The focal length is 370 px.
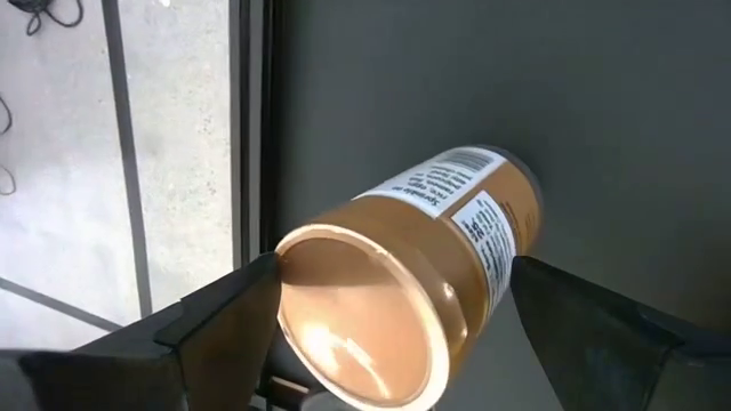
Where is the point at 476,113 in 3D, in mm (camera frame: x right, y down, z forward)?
(51, -45, 173)

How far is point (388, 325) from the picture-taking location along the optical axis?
9.3 centimetres

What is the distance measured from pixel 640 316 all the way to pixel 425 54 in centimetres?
14.1

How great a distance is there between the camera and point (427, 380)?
3.62 inches

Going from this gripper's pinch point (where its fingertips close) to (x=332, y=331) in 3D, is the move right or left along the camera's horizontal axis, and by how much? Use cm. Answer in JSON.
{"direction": "left", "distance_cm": 2.0}

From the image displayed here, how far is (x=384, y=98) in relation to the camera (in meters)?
0.183

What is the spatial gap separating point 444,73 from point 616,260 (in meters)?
0.120

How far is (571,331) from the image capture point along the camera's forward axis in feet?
0.266

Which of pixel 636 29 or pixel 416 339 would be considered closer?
pixel 416 339

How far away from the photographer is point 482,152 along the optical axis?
157mm

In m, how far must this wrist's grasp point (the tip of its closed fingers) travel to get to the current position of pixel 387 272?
0.023

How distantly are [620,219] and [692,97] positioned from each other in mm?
56

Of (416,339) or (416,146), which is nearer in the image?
(416,339)

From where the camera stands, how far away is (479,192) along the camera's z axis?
12.4 centimetres

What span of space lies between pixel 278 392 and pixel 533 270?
0.226 meters

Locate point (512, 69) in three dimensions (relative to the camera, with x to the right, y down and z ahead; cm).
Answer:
(6.3, -6.2, 16.3)

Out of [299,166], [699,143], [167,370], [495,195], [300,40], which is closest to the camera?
[167,370]

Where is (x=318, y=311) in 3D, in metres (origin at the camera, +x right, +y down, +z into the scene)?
(-0.014, 0.028, 0.103)

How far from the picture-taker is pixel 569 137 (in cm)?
16.4

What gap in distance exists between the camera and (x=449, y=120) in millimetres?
177

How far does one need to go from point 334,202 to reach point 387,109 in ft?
0.197

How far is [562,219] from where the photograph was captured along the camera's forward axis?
17.6 centimetres

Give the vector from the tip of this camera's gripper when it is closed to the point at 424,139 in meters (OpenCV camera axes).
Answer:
(0.017, -0.053, 0.074)

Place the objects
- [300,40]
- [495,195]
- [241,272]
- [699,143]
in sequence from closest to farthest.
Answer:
[241,272] → [495,195] → [699,143] → [300,40]

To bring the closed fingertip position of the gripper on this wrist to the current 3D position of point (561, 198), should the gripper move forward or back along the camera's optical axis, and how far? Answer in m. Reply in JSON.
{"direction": "forward", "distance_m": 0.064}

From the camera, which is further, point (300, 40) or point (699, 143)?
point (300, 40)

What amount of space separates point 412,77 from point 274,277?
12.3 cm
